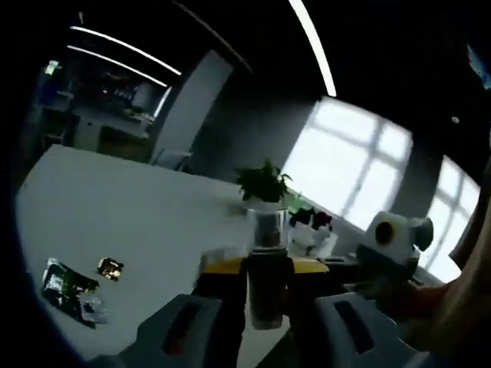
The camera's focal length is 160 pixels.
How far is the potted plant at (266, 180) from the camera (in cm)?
106.6
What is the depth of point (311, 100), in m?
2.48
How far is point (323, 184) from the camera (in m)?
2.31
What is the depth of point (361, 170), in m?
2.04
